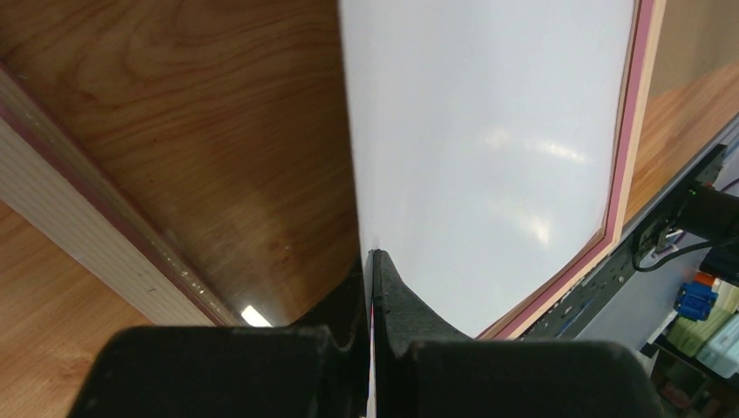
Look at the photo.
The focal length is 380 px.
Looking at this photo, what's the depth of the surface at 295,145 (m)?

about 0.165 metres

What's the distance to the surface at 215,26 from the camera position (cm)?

about 13.0 centimetres

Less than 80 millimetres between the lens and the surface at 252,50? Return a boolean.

false

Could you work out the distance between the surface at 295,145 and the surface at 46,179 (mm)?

about 86 millimetres

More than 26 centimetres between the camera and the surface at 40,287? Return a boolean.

false

